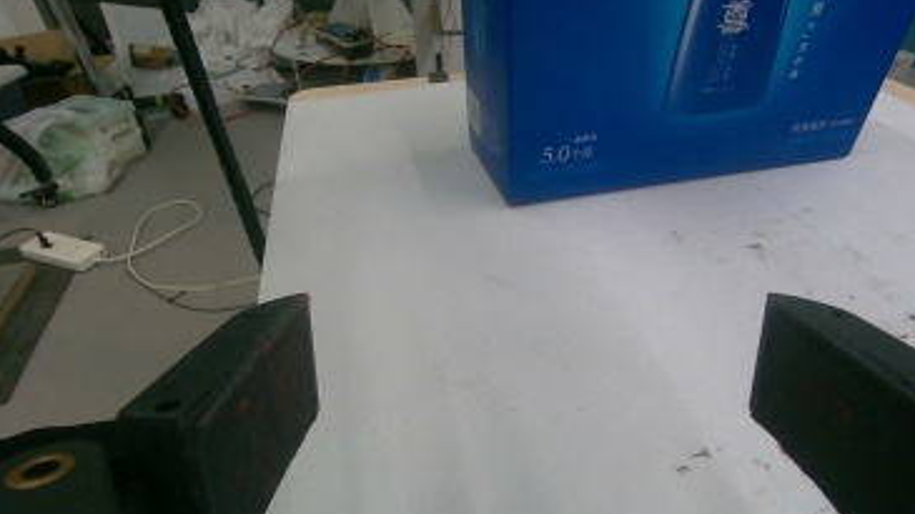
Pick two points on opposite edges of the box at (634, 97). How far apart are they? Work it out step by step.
Real span ≈ 29.9 cm
Endpoints: (470, 97), (873, 97)
Span in the image = 873 - 470 = 403 px
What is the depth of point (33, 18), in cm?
271.5
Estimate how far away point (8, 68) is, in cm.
240.4
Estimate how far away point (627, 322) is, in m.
0.295
